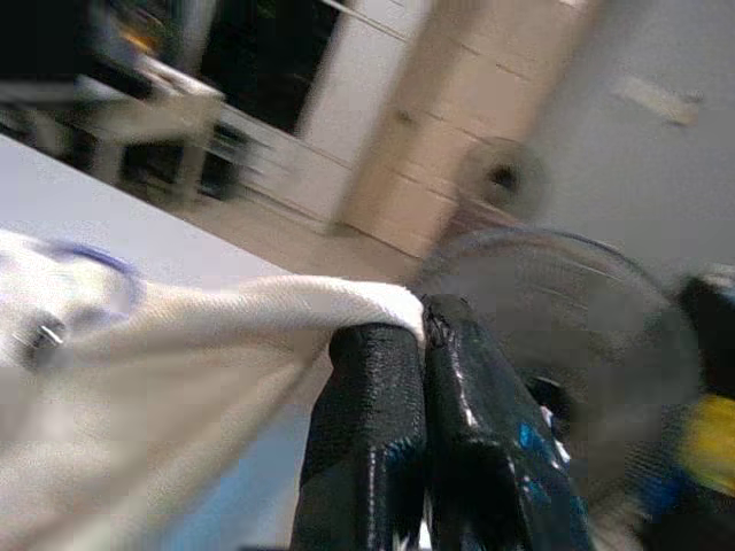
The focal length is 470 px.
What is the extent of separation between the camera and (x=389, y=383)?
6.5 centimetres

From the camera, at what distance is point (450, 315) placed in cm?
8.0

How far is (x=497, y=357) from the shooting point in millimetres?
73

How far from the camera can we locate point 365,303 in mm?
81

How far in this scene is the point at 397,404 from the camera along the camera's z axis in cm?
6.2

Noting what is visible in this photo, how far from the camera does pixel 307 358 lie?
9.0 centimetres

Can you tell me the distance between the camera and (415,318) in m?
0.080

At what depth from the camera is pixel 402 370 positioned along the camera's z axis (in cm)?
6.8

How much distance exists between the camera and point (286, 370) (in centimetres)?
9.4

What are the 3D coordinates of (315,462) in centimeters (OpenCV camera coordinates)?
(-0.7, 2.4, 6.0)
